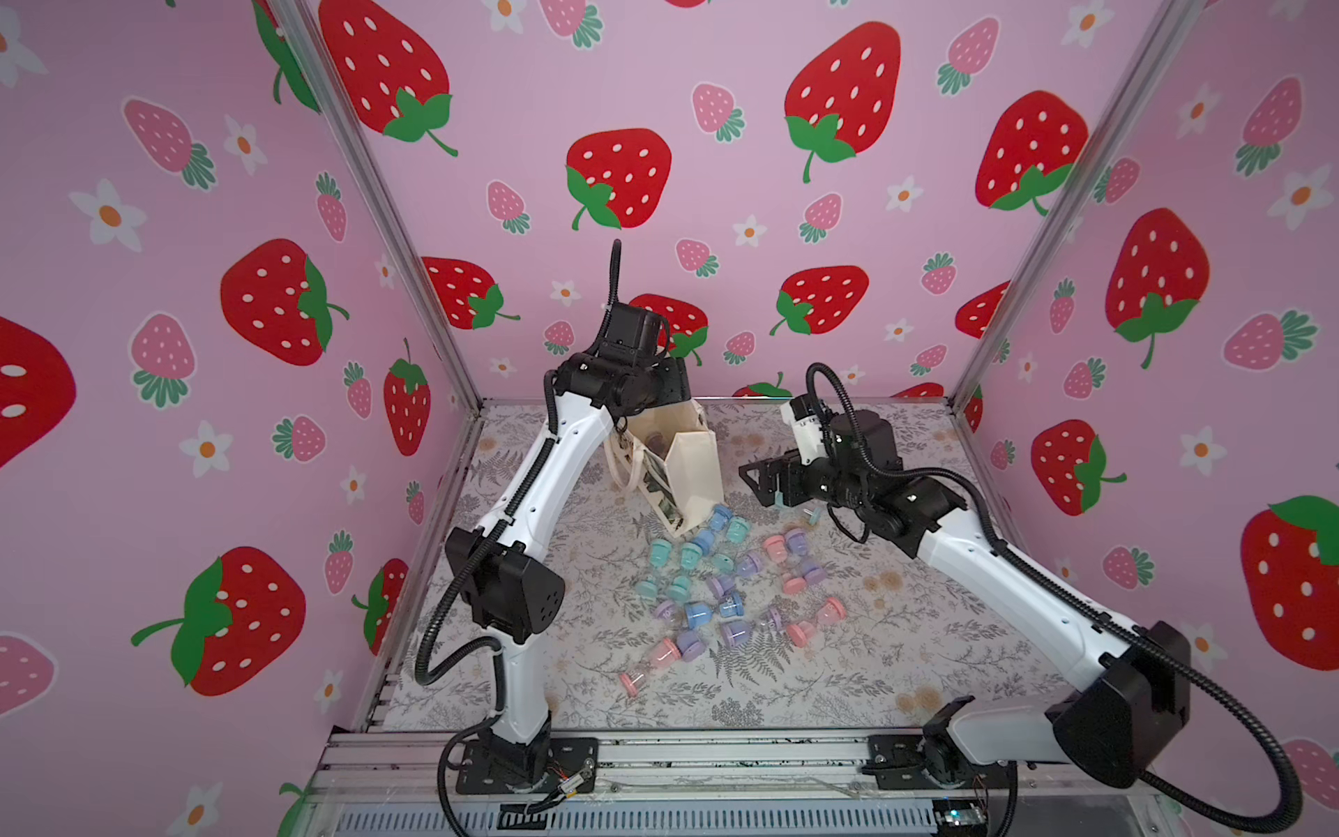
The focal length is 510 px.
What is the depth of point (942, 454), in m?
1.145
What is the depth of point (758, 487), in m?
0.700
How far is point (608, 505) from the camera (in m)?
1.052
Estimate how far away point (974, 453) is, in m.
1.205
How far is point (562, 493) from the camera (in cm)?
54.1
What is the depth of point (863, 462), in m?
0.571
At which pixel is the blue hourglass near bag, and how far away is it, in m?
(722, 515), 1.010 m
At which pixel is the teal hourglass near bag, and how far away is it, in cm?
(689, 559), 93.8 cm
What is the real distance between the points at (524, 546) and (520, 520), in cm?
2.7
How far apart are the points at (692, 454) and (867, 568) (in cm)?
40.4
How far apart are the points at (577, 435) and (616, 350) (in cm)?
13.6
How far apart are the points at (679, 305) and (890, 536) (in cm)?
69.8
